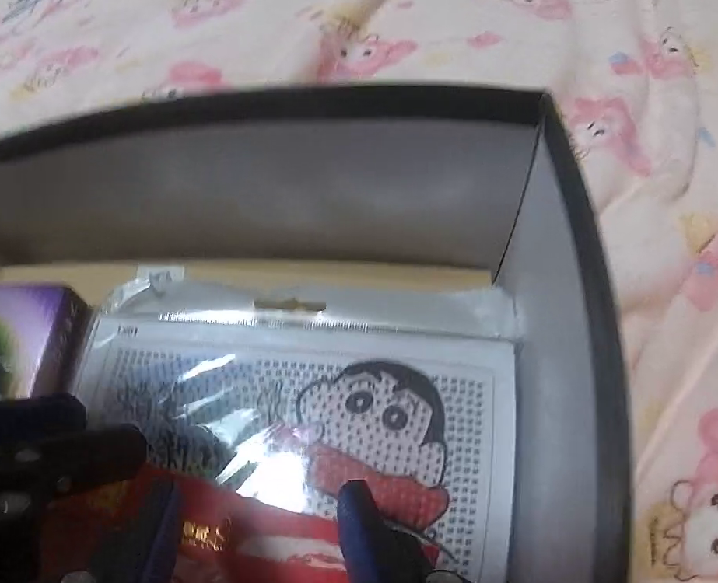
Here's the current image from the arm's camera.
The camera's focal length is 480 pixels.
Operator: Compute the depth of point x=458, y=64 in camera coordinates. (in m)
Robot: Around 0.293 m
Operator: From this vantage point, how far off is point x=317, y=447 (m)?
Robot: Around 0.145 m
Operator: Out of point x=117, y=431 and point x=424, y=379, which one is the farther away?
Robot: Point x=424, y=379
Operator: Camera-to-point x=285, y=305 range (m)?
Robot: Around 0.180 m
Operator: Report the point-to-point distance between point x=317, y=447 and point x=458, y=64. (in m)
Robot: Around 0.263 m
Operator: camera to point x=488, y=486 distance pls
(in m)
Robot: Around 0.138 m
Operator: Let me know the depth of point x=360, y=136. (in m)
Robot: Around 0.158 m
